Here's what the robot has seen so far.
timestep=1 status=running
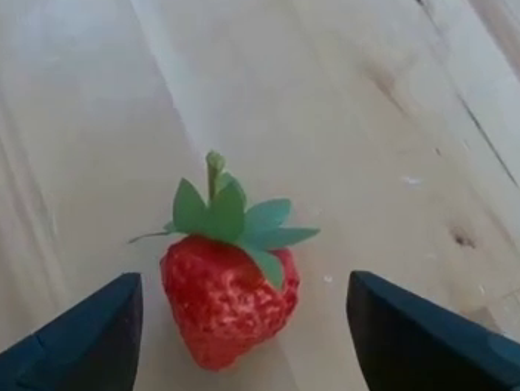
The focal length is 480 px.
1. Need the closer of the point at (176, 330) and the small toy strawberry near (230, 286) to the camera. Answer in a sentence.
It looks like the small toy strawberry near (230, 286) is nearer.
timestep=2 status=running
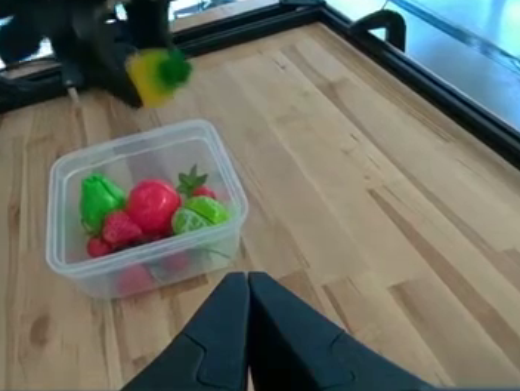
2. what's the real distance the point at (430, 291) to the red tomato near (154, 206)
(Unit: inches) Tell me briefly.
Just about 9.5in.
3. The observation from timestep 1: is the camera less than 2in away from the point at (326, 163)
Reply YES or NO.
NO
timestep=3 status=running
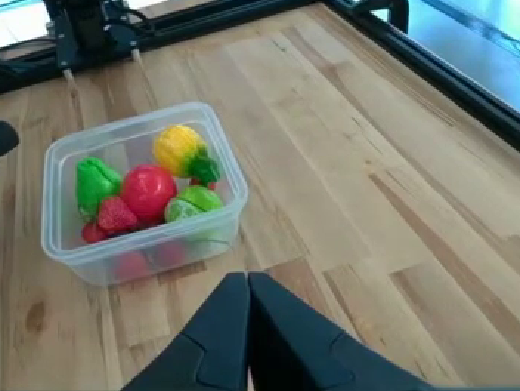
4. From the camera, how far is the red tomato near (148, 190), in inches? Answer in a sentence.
I'd estimate 16.6in.
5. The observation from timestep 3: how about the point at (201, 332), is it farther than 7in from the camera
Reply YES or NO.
NO
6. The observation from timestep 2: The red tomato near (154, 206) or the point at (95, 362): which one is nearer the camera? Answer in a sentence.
It's the point at (95, 362).
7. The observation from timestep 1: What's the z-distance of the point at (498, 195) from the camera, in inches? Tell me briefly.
Roughly 5.3in from the viewpoint.
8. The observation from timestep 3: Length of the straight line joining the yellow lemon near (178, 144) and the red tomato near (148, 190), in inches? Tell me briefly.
Around 2.2in.
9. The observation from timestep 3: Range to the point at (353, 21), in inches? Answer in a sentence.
The point at (353, 21) sits about 28.1in away.
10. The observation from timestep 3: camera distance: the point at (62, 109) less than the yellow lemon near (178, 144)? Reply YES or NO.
NO
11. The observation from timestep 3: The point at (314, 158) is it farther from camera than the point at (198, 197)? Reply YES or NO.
YES
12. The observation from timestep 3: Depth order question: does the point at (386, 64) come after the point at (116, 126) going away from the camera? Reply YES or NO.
YES
